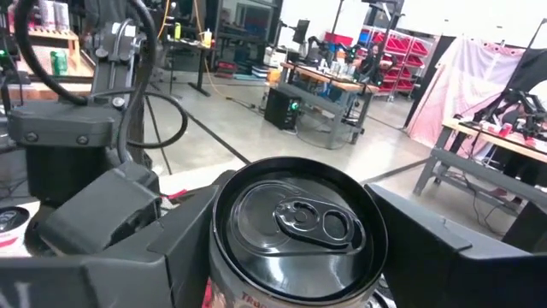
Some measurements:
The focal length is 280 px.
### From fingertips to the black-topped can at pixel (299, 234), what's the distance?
That's about 2.7 centimetres.

